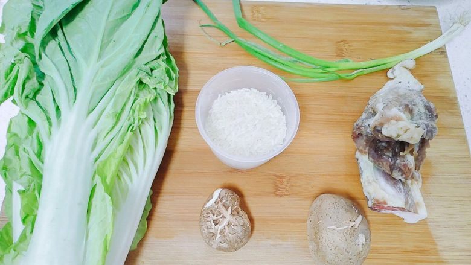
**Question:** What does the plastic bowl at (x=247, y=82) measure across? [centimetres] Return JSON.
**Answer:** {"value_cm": 9.1}

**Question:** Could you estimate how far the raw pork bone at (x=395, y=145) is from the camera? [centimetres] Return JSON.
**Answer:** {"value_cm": 47.0}

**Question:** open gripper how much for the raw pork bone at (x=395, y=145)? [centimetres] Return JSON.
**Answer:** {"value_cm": 6.3}

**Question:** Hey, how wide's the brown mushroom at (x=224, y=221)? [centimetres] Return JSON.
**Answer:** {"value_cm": 4.0}

